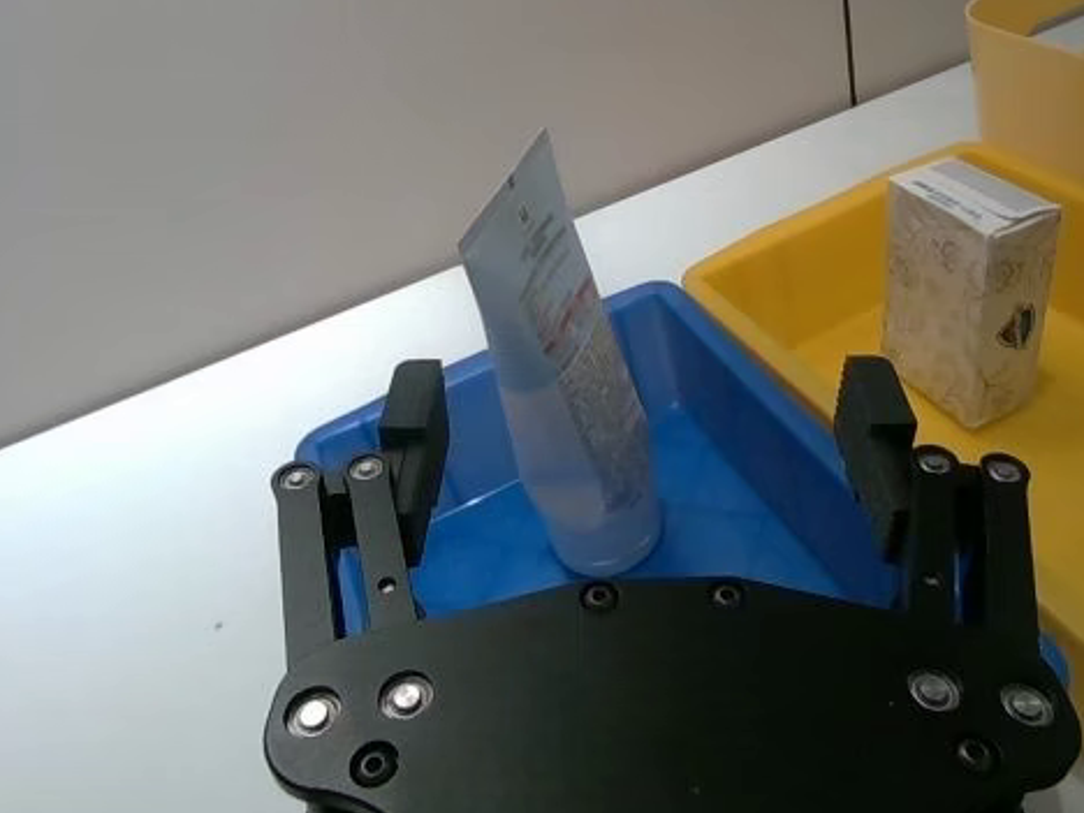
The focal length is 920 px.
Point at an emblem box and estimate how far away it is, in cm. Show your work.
Pixel: (971, 290)
Opposite edges: (885, 284), (1046, 304)
Size in pixels = √((1046 - 885)² + (304 - 284)²) = 162 px
Real size ≈ 6.4 cm
Depth = focal length × real size / size in pixels = 920 × 6.4 / 162 = 36.3 cm
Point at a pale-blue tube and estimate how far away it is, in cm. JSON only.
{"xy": [561, 360], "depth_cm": 26.7}
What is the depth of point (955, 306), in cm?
35.7
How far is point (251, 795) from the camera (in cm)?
31.4
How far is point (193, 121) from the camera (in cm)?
45.1
